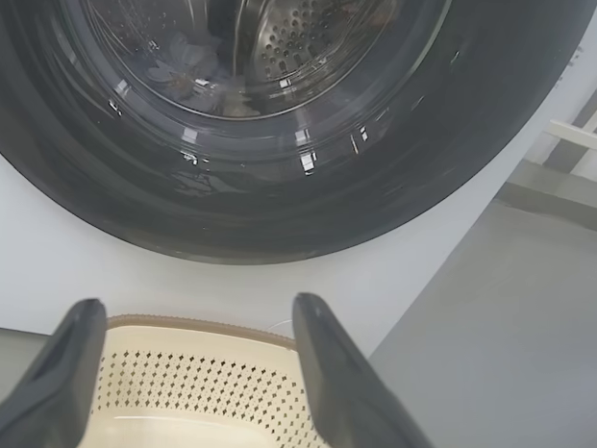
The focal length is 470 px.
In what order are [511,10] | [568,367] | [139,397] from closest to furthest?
[511,10], [139,397], [568,367]

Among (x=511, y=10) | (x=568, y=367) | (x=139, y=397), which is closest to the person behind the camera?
(x=511, y=10)

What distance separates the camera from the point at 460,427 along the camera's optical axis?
2.250 ft

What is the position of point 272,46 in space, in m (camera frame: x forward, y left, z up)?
(0.396, 0.022, 0.148)

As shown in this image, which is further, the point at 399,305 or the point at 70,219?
the point at 399,305

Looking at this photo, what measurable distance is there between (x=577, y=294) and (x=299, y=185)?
0.972 meters

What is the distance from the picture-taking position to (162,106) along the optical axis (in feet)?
1.280

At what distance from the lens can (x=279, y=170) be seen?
1.330 ft

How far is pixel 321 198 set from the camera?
1.345 feet

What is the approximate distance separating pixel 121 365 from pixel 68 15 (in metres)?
0.335

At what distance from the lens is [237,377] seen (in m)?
0.515

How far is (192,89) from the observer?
15.51 inches

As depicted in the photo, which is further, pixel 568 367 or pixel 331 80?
pixel 568 367

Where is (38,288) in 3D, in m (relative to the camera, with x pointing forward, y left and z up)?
(0.460, 0.274, -0.070)

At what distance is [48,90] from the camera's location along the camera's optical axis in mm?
326

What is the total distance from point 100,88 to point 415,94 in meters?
0.252

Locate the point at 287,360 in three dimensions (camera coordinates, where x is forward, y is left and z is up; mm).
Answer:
(507, 12, -147)

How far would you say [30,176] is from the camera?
13.86 inches

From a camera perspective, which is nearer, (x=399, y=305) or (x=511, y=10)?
(x=511, y=10)

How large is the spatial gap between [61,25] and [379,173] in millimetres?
278

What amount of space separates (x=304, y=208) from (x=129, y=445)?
12.45 inches

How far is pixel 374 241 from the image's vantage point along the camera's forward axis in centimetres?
50.0

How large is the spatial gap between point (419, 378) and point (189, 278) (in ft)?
1.364
